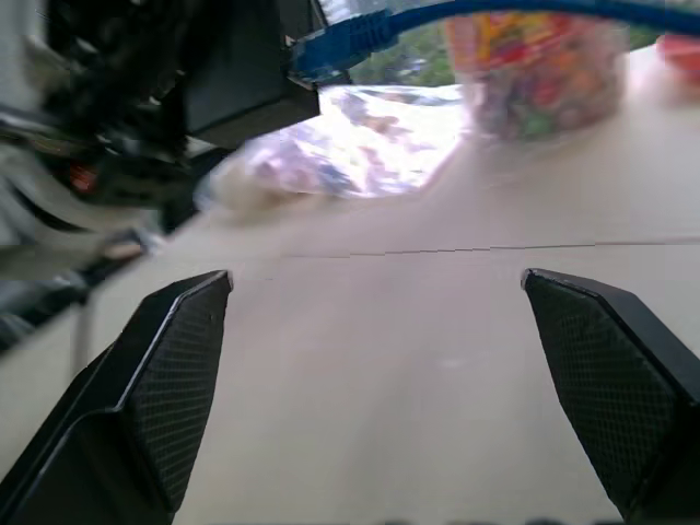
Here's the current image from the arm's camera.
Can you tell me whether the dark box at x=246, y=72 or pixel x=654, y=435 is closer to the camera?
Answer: Pixel x=654, y=435
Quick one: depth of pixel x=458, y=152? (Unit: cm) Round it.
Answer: 45 centimeters
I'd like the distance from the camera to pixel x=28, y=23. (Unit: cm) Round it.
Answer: 12 centimeters
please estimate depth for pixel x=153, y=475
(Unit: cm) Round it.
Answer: 6 centimeters
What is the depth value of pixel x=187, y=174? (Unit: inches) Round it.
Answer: 6 inches
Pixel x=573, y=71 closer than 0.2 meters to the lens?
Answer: No
